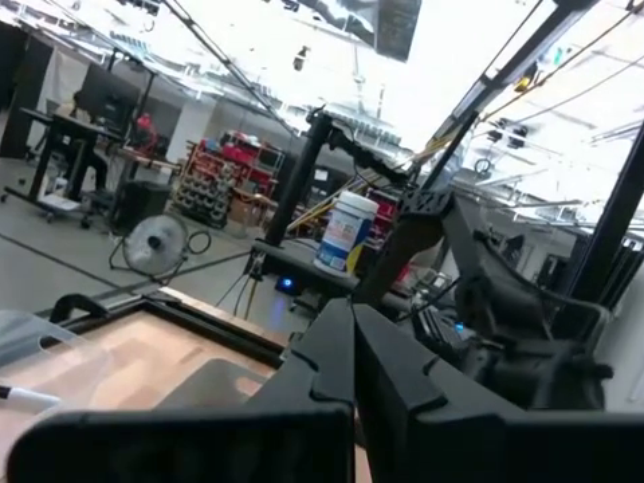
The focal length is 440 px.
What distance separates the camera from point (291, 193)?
115.2 cm

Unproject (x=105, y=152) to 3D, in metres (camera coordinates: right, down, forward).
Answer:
(-2.161, -0.889, 4.289)

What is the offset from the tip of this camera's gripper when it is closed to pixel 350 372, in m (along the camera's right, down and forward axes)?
(-0.004, 0.001, -0.039)

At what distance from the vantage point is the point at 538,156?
15.629ft

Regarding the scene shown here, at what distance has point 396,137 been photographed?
16.636 ft

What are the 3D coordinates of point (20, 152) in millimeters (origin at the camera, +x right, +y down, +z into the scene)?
(-3131, -928, 4440)

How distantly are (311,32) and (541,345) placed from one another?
5.154 metres

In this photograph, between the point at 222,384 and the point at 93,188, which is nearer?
the point at 222,384

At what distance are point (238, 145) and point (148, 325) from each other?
4.348 m

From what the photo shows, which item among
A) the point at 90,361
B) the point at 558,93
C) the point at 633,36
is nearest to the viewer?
the point at 90,361

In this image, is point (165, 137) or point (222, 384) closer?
point (222, 384)

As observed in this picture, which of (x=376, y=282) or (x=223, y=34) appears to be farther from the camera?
(x=223, y=34)

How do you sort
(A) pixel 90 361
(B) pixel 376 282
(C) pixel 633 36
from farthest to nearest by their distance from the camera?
(C) pixel 633 36, (B) pixel 376 282, (A) pixel 90 361

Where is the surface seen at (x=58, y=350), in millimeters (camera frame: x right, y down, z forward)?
(-340, 141, 550)

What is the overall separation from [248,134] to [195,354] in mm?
4538

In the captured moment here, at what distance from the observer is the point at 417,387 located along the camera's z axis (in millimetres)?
66

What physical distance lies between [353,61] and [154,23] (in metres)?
2.335

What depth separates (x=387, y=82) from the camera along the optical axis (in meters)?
4.962

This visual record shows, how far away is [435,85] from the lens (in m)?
4.916

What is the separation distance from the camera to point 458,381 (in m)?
0.067

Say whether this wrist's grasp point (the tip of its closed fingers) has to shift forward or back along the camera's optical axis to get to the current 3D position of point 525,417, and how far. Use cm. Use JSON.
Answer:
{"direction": "back", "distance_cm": 7.3}

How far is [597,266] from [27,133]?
5.291 m

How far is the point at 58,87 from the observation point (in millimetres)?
4458

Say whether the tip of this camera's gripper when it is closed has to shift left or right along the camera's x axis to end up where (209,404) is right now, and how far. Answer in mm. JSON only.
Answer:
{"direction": "left", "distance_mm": 148}

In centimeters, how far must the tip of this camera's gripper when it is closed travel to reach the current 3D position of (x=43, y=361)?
56.1

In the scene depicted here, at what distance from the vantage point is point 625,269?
3067 mm

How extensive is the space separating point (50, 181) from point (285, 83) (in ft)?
8.896
